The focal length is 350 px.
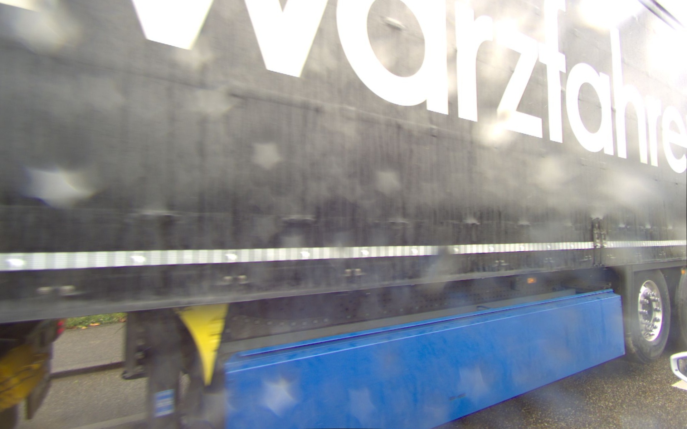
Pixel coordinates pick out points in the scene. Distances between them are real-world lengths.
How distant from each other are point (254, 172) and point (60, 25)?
77 centimetres

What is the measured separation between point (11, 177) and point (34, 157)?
88 mm

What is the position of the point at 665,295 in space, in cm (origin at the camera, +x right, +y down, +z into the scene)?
(353, 84, 390)

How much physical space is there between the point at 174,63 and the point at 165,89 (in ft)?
0.35

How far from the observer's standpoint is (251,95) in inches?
58.0

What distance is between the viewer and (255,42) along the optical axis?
1493 mm

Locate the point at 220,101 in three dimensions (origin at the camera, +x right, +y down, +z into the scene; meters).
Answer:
(-0.49, -0.44, 1.39)

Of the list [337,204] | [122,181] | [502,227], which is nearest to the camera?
[122,181]

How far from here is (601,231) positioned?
3125 mm

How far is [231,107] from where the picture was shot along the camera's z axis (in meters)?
1.42

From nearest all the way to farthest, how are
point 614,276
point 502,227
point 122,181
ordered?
1. point 122,181
2. point 502,227
3. point 614,276

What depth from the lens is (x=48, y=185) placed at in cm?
112

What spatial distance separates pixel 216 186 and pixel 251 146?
0.21 meters

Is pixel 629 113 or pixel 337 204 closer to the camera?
pixel 337 204

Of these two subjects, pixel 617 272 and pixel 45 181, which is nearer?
pixel 45 181

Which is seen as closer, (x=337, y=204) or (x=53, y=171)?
(x=53, y=171)

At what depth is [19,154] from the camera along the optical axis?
111 centimetres

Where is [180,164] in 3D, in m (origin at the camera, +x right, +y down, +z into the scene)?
(-0.63, -0.19, 1.34)

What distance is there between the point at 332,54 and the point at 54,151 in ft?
3.71

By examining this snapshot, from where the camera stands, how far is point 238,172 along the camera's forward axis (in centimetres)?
144

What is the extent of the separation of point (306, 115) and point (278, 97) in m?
0.14

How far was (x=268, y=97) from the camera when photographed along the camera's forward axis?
1.51 meters

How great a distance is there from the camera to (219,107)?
1.42m
